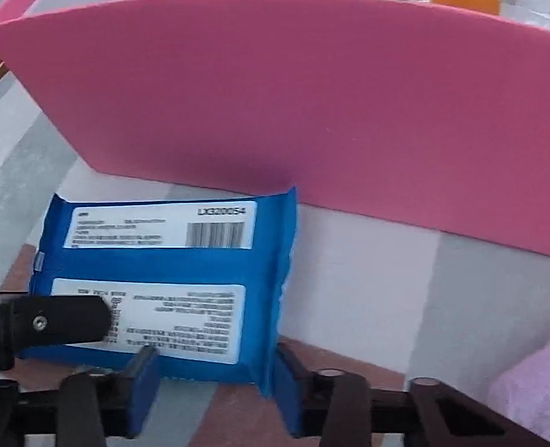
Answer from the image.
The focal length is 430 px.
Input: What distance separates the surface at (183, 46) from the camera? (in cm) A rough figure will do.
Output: Depth: 13 centimetres.
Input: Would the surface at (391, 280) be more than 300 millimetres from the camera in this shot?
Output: no
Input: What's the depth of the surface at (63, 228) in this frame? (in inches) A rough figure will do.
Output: Looks like 7 inches.
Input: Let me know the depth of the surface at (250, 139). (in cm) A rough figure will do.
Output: Approximately 16 centimetres.
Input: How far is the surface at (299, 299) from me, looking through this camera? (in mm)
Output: Maybe 174 millimetres.
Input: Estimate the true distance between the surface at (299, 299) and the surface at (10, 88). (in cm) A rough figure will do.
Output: About 29 centimetres apart.
